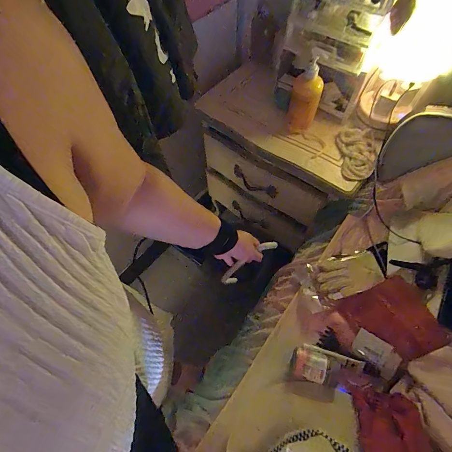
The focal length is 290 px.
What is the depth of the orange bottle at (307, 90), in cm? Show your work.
Endpoints: (316, 56), (295, 134)
Physical span ≈ 20.3 cm
Span in pixels = √((316 - 295)² + (134 - 56)²) = 81 px
Distance = focal length × physical span / span in pixels = 290 × 20.3 / 81 = 72.7 cm
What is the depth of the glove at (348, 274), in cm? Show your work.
Endpoints: (311, 285), (387, 252)
Physical span ≈ 18.7 cm
Span in pixels = √((387 - 311)² + (285 - 252)²) = 83 px
Distance = focal length × physical span / span in pixels = 290 × 18.7 / 83 = 65.3 cm
